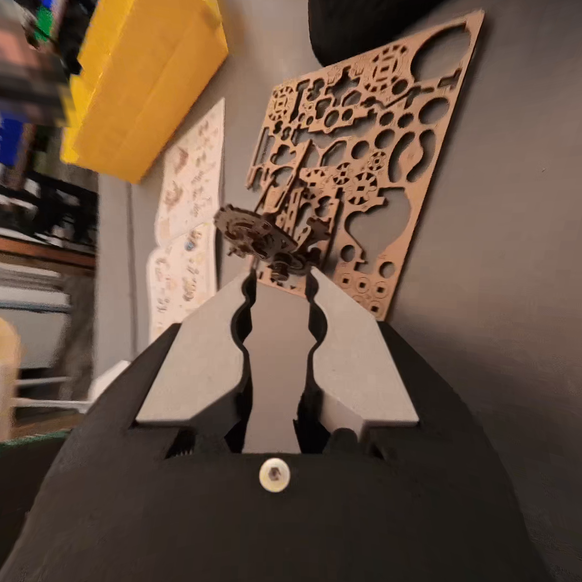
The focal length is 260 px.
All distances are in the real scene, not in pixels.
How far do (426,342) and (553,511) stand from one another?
76mm

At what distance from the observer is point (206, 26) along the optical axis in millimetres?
295

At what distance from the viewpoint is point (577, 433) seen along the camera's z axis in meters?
0.104

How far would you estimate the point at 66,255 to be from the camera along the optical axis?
2.047 meters

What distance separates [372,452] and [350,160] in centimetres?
18.0

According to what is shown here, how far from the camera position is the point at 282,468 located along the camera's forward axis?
51 millimetres

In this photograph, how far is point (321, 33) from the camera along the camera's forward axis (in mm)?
207

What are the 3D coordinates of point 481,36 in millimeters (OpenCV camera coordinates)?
(106, -142, 152)

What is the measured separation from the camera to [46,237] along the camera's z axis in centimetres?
229.4

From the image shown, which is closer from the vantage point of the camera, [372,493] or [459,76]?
[372,493]

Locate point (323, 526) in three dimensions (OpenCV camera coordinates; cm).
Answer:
(0.5, 4.0, 4.3)

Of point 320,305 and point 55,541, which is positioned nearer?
point 55,541

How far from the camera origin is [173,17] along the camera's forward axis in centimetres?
28.0

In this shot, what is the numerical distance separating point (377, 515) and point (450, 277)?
126mm

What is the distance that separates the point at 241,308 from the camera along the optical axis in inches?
3.97

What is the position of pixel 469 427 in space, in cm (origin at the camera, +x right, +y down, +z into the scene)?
(4.2, 3.3, 6.3)

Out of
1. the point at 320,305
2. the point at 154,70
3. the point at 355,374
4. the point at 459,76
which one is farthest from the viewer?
the point at 154,70

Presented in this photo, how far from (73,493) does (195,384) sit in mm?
31

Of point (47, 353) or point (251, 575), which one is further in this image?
point (47, 353)

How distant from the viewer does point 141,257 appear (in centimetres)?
40.0

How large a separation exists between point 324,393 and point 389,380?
0.019 metres

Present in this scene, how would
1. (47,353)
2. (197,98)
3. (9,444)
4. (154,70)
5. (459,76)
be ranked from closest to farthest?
(459,76)
(9,444)
(154,70)
(197,98)
(47,353)

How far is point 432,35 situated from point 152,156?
40.6 centimetres
